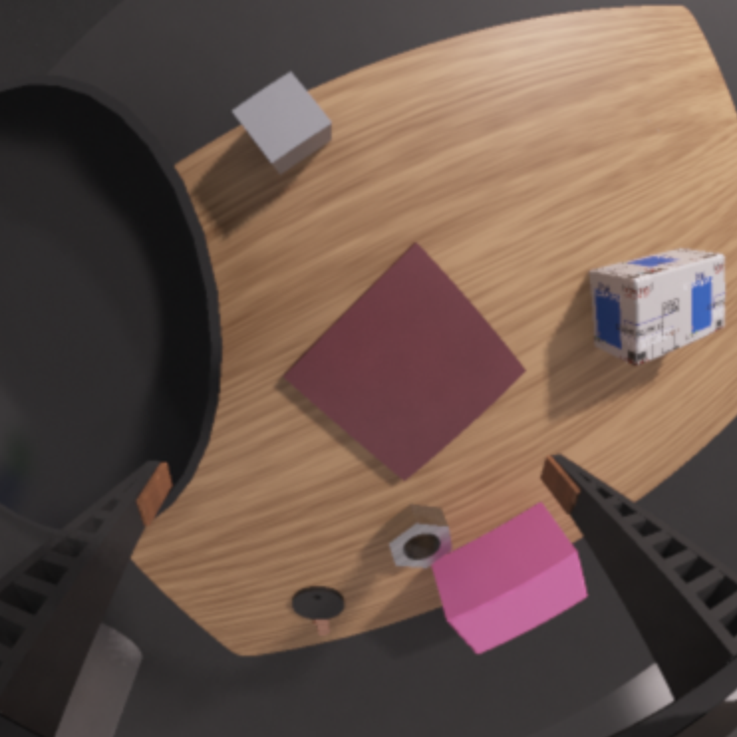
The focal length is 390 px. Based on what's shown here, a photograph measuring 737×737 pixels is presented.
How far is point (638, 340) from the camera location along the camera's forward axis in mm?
117

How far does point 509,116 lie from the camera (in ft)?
0.377

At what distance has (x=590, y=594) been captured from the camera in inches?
8.34

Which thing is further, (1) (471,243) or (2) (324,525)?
(2) (324,525)

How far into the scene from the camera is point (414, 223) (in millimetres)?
125

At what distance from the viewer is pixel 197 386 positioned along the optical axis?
4.19 inches

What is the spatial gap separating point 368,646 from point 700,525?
264 mm

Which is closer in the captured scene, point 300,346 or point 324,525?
point 300,346

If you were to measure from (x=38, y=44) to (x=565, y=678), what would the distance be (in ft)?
6.110

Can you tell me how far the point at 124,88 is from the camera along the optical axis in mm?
95

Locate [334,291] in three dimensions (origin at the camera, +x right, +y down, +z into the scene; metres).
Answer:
(-0.011, -0.026, 0.129)

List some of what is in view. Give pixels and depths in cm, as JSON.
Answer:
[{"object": "key", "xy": [318, 604], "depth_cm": 17.6}, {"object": "mug", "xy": [100, 694], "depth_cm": 13.9}, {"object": "box", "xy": [656, 302], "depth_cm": 11.3}, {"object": "nut", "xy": [424, 545], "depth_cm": 16.5}, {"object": "tile", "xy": [406, 364], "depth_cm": 13.6}, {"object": "block", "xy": [509, 579], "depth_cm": 14.3}]

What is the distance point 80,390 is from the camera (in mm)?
126

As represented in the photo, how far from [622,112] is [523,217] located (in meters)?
0.076

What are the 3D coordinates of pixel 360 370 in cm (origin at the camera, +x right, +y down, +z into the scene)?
(-0.3, 0.1, 13.5)

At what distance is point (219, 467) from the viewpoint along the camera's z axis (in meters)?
0.147

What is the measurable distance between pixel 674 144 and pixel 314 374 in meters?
0.196

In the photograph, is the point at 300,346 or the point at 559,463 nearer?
the point at 559,463
